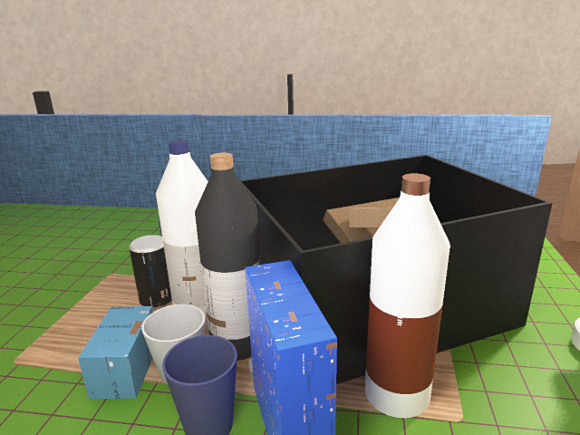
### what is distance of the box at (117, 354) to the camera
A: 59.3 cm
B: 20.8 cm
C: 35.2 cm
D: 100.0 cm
A

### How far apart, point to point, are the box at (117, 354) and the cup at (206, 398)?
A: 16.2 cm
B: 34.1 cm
A

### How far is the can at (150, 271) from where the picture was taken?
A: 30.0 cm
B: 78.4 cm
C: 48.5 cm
B

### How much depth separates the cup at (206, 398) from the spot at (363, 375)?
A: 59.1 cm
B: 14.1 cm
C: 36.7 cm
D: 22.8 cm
B

